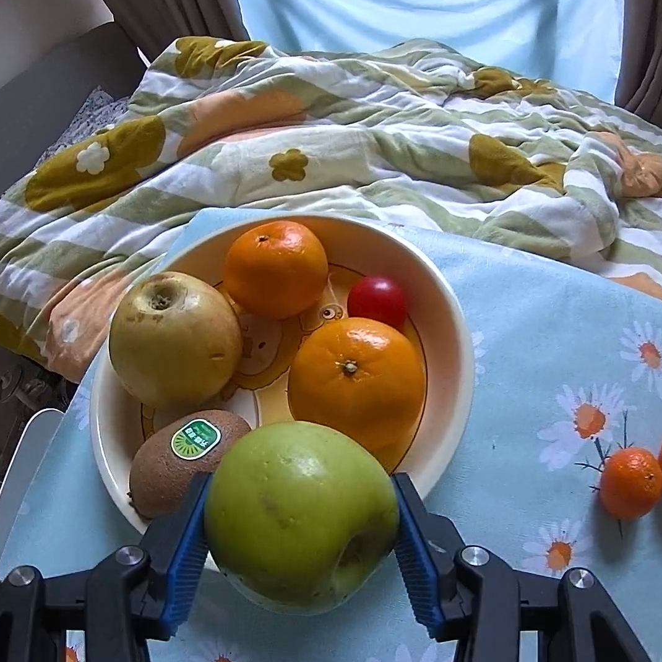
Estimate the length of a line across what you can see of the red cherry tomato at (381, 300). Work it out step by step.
Actual size ≈ 3.0 cm
Opposite edges: (349, 291), (406, 307)
Size in the image = √((406 - 349)² + (307 - 291)²) = 59 px
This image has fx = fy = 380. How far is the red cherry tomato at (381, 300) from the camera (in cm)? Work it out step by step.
Distance from the camera = focal length × actual size / size in the image = 380 × 3.0 / 59 = 19.3 cm
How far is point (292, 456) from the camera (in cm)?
8.8
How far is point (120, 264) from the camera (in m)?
0.594
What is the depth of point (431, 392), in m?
0.175
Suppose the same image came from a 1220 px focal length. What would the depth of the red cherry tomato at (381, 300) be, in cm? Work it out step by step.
Distance from the camera = focal length × actual size / size in the image = 1220 × 3.0 / 59 = 62.0 cm
